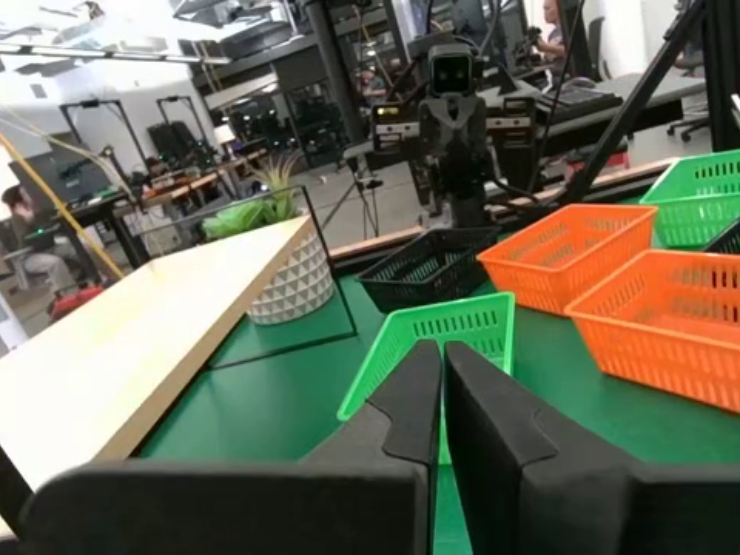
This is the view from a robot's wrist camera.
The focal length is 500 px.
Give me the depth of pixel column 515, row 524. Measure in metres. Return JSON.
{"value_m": 0.059}
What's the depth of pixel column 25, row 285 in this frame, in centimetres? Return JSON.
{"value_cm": 405.0}
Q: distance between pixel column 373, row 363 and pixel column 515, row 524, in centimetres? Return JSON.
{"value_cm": 34.2}
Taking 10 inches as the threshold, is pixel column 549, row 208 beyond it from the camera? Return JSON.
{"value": true}
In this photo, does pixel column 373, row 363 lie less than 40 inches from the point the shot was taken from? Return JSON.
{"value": true}
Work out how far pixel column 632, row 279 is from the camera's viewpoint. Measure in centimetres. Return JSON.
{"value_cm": 39.3}
